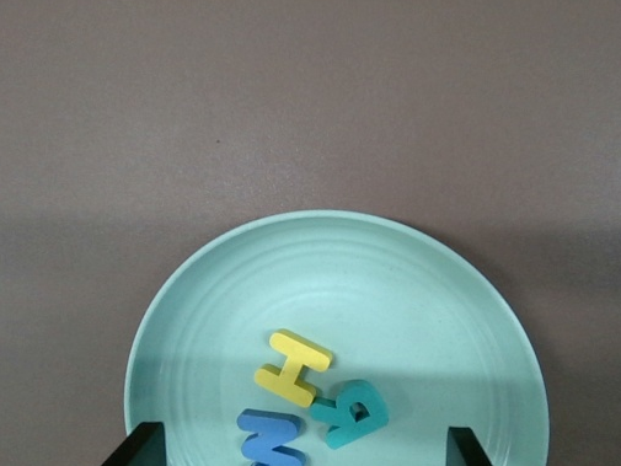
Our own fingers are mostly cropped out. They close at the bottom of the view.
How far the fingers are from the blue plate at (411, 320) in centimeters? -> roughly 9.0 centimetres
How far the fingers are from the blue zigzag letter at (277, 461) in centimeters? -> roughly 9.0 centimetres
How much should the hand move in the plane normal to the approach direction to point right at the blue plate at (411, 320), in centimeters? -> right: 4.6 centimetres, then up: 3.2 centimetres
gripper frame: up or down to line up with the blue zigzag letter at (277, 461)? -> down
